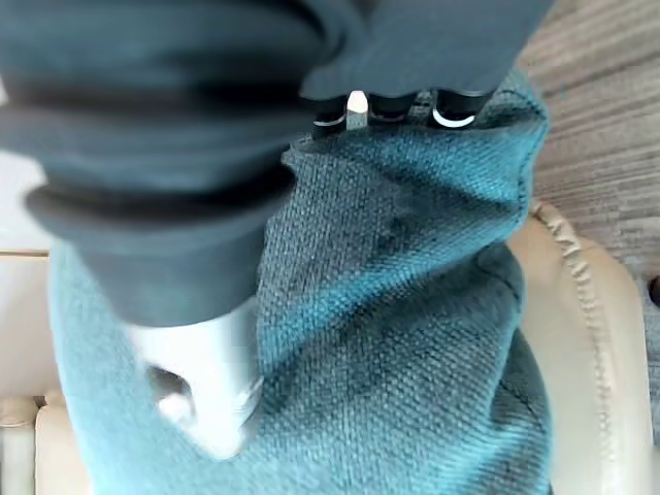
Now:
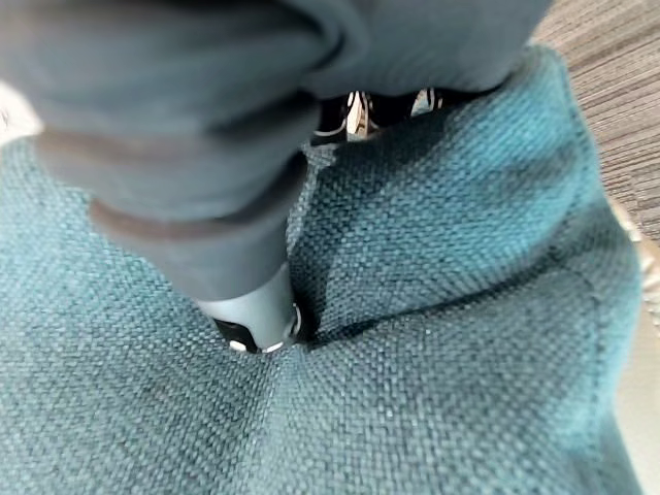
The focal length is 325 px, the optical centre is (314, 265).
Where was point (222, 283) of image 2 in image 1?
moved
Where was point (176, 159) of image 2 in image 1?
[320, 198]
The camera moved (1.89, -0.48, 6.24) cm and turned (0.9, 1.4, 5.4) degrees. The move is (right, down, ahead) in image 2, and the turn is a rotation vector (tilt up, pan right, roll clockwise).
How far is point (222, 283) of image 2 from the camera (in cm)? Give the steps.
Same point in image 1: it moved, so can't triangulate
Depth by eye ≈ 7.4 cm
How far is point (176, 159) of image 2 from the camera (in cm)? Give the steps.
Same point in image 1: (320, 198)
Lens distortion: small
Corrected for the turn = (320, 198) rotated by (-0.9, -1.4, -5.4) degrees = (306, 203)
Parallax in x = 306 − 176 = 130 px
Pixels from centre = 306 − 314 = -8 px
Depth = (focal length × move right − pixels from centre × move ahead) ÷ parallax = (325 × 1.89 − (-8) × 6.24) ÷ 130 = (614.25 − (-49.92)) ÷ 130 = 664.17 ÷ 130 = 5.1 cm
